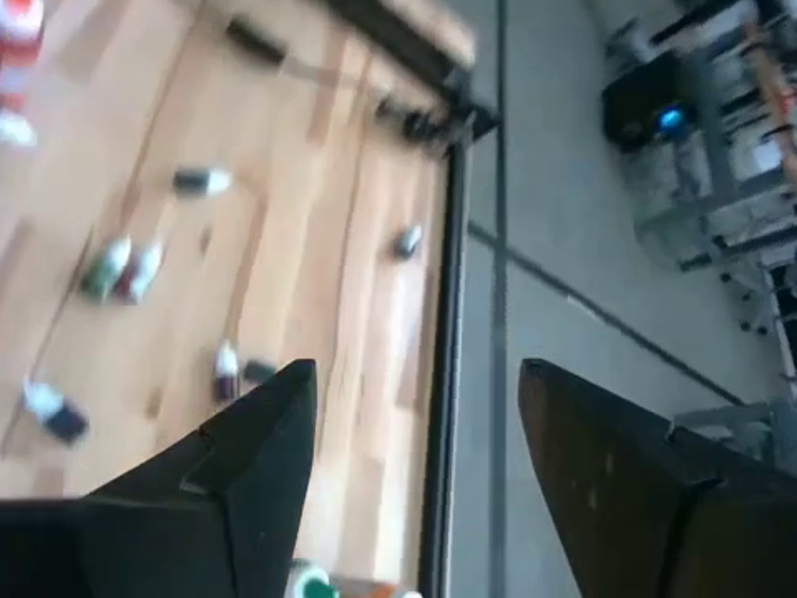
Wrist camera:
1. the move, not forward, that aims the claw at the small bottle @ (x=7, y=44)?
Slide 24.2 centimeters left and 8.6 centimeters up.
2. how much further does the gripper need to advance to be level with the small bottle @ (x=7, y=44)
27.1 centimeters.
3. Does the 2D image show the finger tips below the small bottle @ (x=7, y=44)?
Yes.
